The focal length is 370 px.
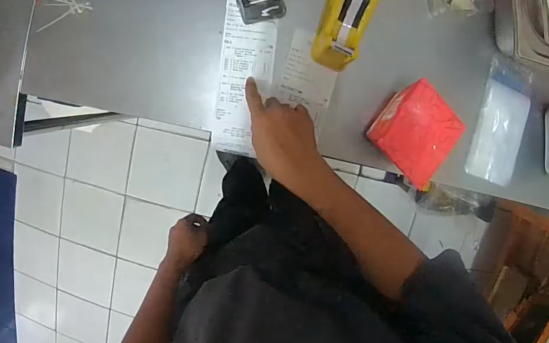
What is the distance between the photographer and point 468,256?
144.7 cm

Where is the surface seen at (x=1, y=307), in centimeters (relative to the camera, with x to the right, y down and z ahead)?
(-148.2, 82.6, 153.6)

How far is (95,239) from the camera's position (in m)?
1.44

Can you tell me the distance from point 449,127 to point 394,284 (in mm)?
203

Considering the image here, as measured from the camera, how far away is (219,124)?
53.0 centimetres

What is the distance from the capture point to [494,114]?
1.704 ft

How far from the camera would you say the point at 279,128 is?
451mm

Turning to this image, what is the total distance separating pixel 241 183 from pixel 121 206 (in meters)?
0.63

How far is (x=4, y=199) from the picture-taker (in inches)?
54.94

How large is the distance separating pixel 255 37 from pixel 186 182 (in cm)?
98.2

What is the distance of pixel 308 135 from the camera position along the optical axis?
1.484ft

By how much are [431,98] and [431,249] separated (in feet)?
4.12

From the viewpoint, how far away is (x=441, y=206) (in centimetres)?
105.2

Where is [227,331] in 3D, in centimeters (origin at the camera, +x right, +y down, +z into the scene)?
(-4.1, 16.2, 34.2)

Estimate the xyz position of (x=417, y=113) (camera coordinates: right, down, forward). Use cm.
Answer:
(17.8, -6.6, 41.9)

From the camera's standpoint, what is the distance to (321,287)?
0.40m
